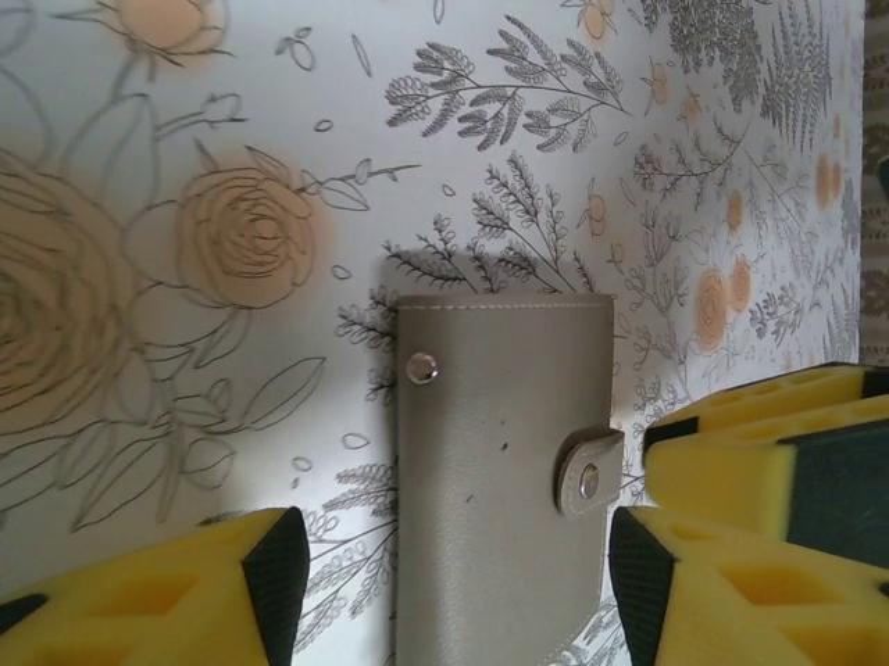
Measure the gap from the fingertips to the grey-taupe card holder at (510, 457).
about 3.9 cm

